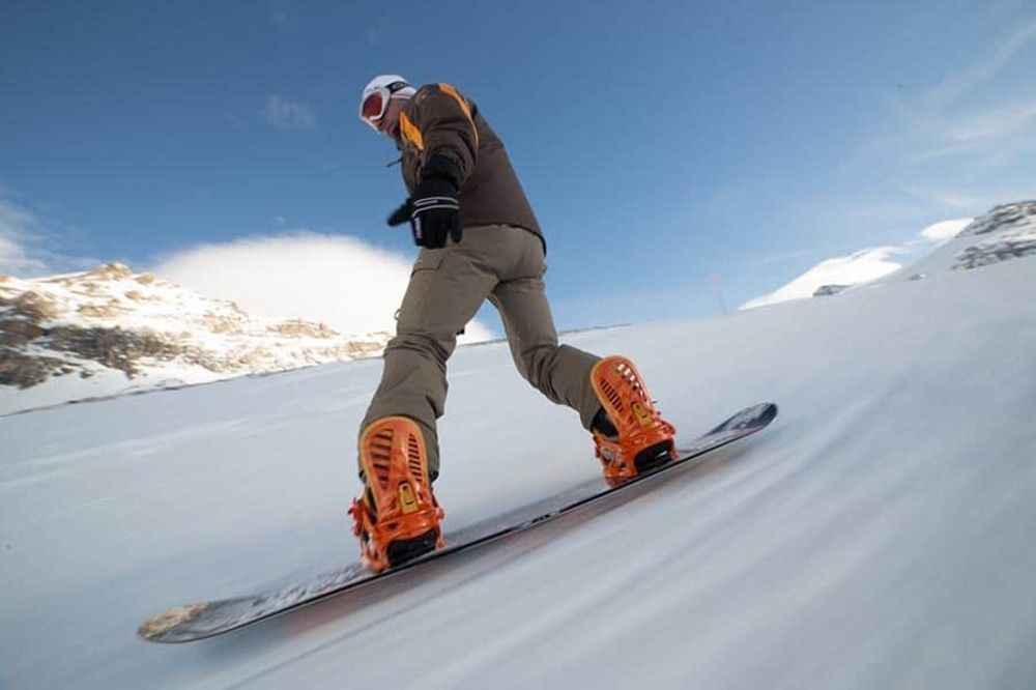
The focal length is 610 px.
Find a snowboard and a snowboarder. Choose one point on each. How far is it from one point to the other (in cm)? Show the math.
Snowboard: pixel (463, 538), depth ≈ 145.7 cm
Snowboarder: pixel (440, 307), depth ≈ 174.0 cm
Offset in the image plane ≈ 57.5 cm
Depth offset = 174.0 - 145.7 = 28.3 cm
Total distance = sqrt(offset in the image plane^2 + depth offset^2) = sqrt(57.5^2 + 28.3^2) = 64.1 cm
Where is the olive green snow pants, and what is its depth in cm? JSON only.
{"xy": [458, 305], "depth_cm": 176.1}
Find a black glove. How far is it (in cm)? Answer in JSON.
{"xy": [432, 208], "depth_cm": 164.9}
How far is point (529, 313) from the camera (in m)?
2.009
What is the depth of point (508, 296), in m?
2.026
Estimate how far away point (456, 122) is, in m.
1.810
